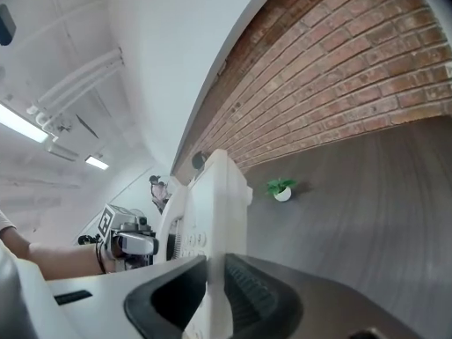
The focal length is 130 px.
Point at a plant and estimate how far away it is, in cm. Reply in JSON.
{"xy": [277, 186], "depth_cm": 43.6}
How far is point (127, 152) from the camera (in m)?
4.230
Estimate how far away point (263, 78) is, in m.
0.544
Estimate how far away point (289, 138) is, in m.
0.691
